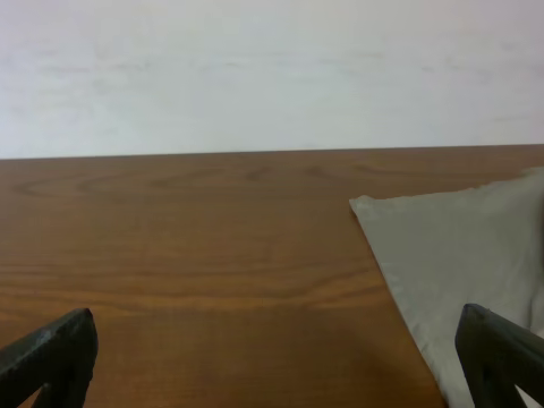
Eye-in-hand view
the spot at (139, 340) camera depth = 11.7 in
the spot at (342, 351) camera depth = 11.2 in
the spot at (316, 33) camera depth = 20.8 in
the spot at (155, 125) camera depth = 23.2 in
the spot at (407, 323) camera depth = 12.0 in
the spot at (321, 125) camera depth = 23.6 in
